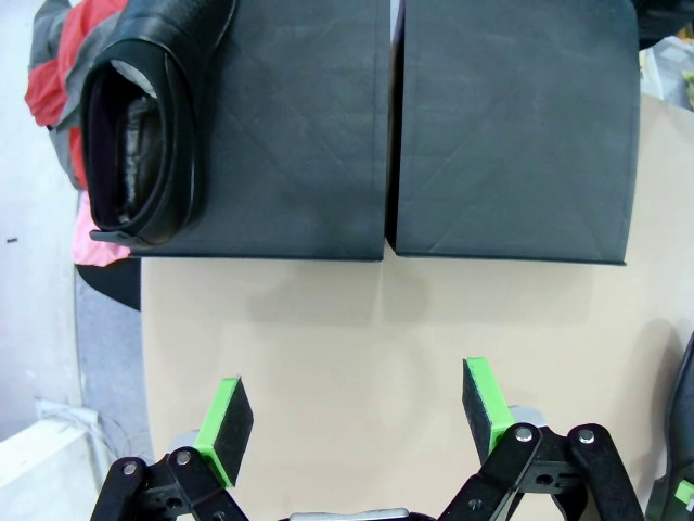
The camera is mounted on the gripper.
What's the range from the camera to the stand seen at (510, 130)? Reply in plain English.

It's about 27.1 cm away.

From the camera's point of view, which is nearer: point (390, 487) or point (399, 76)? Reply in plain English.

Looks like point (399, 76).

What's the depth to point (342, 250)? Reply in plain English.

Approximately 29.6 cm.

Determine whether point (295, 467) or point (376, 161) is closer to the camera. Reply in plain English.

Point (376, 161) is nearer.

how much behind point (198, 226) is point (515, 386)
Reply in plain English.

Around 6.8 cm, I think.

